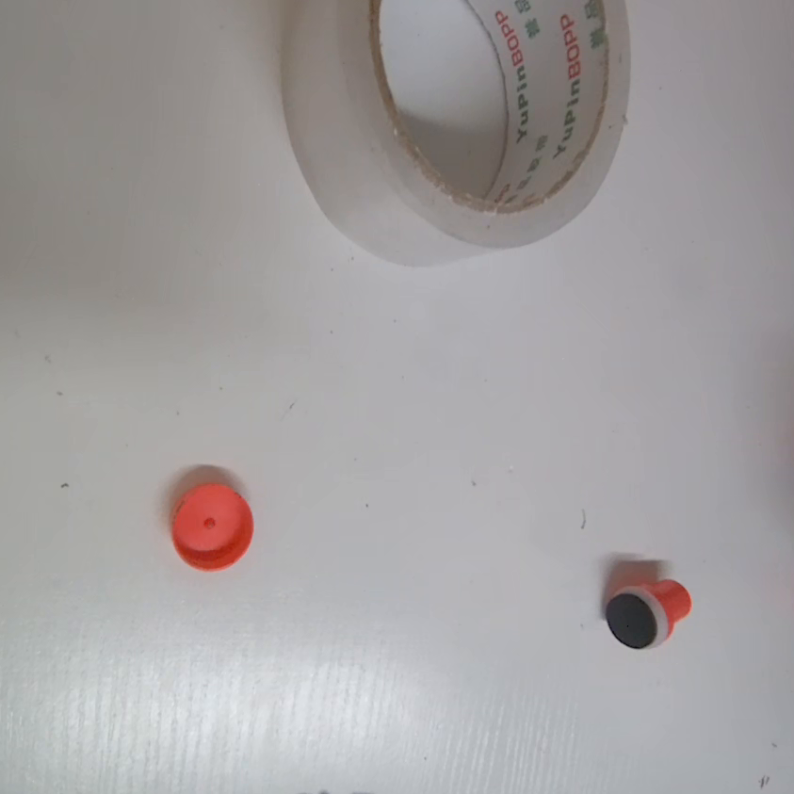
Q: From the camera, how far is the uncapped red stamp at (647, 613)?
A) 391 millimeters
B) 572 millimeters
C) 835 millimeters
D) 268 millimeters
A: D
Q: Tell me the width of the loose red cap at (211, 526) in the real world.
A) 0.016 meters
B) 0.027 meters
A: B
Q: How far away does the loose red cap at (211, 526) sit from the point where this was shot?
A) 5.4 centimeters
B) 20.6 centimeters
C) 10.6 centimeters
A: B
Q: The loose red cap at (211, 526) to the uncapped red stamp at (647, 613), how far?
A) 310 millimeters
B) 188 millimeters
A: B
